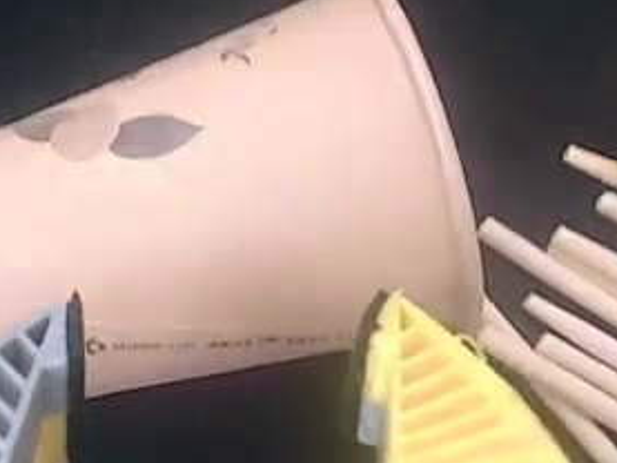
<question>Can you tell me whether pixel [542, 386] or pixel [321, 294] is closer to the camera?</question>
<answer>Pixel [321, 294]</answer>
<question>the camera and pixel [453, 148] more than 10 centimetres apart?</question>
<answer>Yes</answer>
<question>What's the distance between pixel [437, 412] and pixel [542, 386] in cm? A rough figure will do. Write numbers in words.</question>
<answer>Twelve centimetres</answer>
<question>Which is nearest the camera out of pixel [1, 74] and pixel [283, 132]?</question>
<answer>Pixel [283, 132]</answer>
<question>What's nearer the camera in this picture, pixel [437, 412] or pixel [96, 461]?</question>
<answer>Pixel [437, 412]</answer>
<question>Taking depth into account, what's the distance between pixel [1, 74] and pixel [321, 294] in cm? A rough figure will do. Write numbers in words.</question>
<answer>Ten centimetres</answer>
